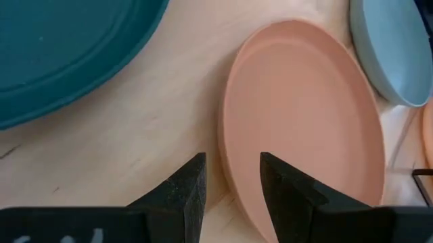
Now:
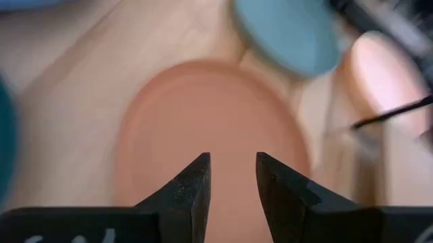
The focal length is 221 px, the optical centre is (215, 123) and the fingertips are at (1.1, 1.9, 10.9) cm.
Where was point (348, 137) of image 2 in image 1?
[407, 180]
